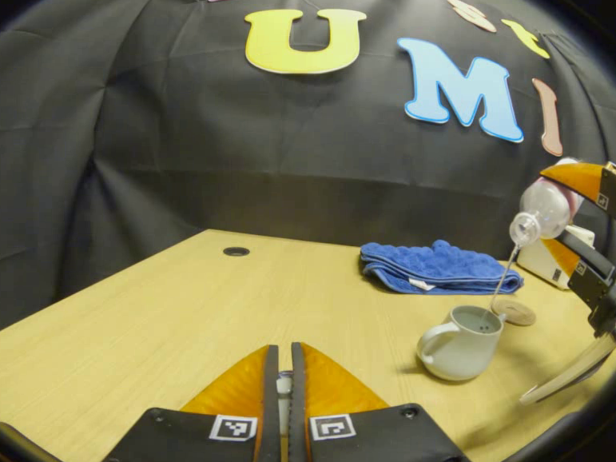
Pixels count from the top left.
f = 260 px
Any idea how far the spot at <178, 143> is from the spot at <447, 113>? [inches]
28.5 in
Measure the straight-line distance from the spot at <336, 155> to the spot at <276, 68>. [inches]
12.2 in
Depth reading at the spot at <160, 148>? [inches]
23.2 in
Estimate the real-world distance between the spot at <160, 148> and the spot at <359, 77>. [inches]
22.5 in
